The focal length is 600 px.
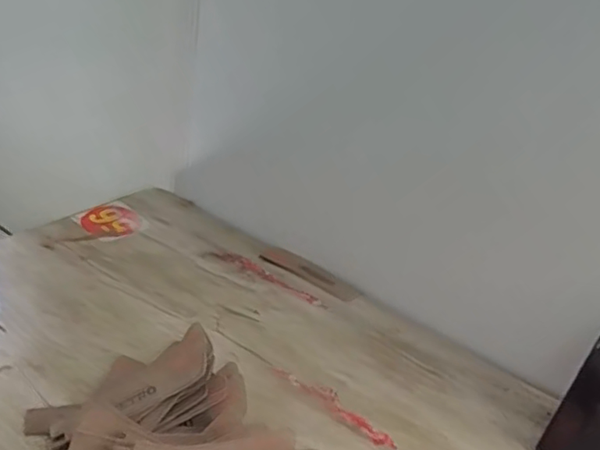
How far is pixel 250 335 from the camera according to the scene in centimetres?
80.6

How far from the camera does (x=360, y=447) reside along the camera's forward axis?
2.163 ft

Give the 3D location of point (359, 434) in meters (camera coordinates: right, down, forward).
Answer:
(0.068, 0.240, 0.673)

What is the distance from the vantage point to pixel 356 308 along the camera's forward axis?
913 mm

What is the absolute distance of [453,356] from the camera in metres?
0.836

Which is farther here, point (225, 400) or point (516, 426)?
point (516, 426)

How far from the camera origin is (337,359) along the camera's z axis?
79.0 centimetres

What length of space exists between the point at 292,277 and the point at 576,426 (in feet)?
1.483

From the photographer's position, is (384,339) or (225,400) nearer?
(225,400)

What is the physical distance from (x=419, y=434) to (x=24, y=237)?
2.187 ft

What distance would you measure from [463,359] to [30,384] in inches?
22.32

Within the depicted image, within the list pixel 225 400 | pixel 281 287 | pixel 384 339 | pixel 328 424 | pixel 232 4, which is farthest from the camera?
pixel 232 4

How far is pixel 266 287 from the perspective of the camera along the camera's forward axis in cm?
92.6

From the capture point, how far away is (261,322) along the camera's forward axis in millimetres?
838

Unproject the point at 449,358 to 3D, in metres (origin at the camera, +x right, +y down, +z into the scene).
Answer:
(0.203, 0.185, 0.829)

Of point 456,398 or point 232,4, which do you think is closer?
point 456,398

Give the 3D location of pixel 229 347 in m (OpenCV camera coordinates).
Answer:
(-0.093, 0.162, 0.773)

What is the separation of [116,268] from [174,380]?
36.1 centimetres

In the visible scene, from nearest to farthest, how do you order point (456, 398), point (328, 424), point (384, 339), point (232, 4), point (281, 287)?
point (328, 424), point (456, 398), point (384, 339), point (281, 287), point (232, 4)

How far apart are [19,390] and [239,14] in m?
1.002

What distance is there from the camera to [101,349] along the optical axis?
28.43 inches

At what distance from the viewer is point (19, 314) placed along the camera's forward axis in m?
0.761

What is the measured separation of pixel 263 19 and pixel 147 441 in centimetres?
108.8
